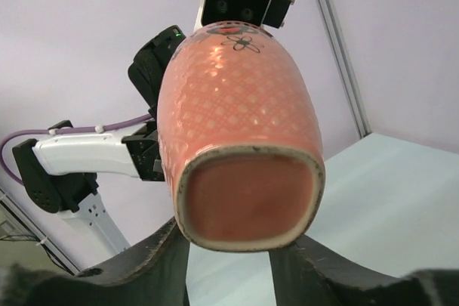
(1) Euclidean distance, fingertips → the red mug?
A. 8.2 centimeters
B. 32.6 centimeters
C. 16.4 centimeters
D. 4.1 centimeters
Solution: A
